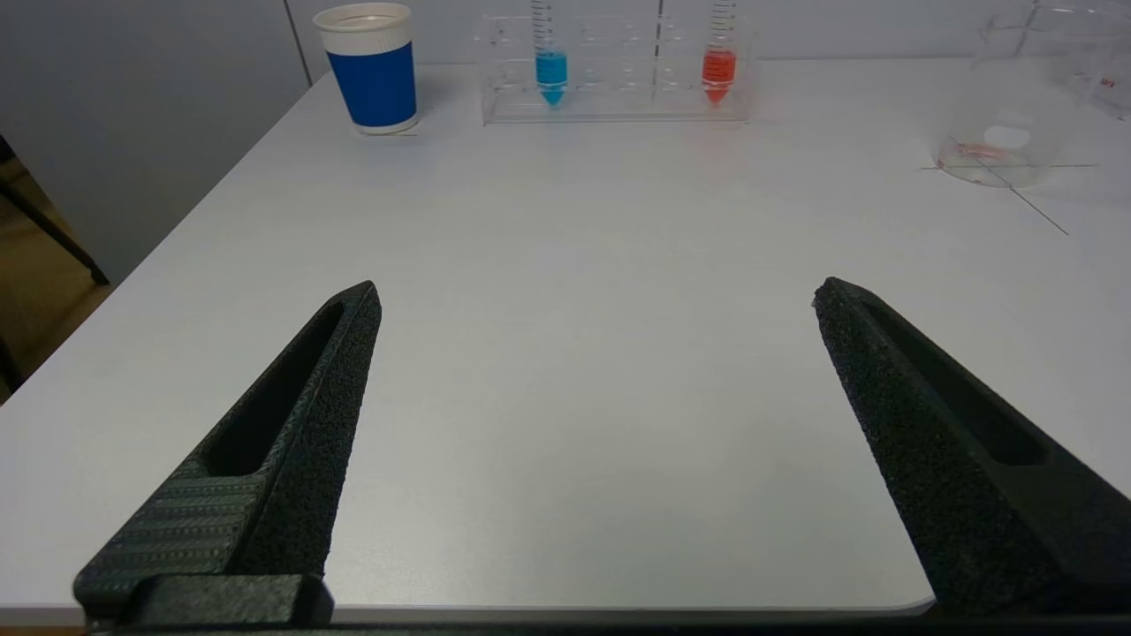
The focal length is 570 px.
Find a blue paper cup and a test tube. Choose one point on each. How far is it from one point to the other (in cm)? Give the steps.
Blue paper cup: pixel (367, 36), depth ≈ 45.1 cm
Test tube: pixel (551, 64), depth ≈ 49.8 cm
Gap across the image ≈ 14.7 cm
Depth gap = 49.8 - 45.1 = 4.7 cm
Straight-line distance = sqrt(gap across the image^2 + depth gap^2) = sqrt(14.7^2 + 4.7^2) = 15.4 cm
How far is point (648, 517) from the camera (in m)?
0.229
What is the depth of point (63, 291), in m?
1.519
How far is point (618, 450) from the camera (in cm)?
25.3
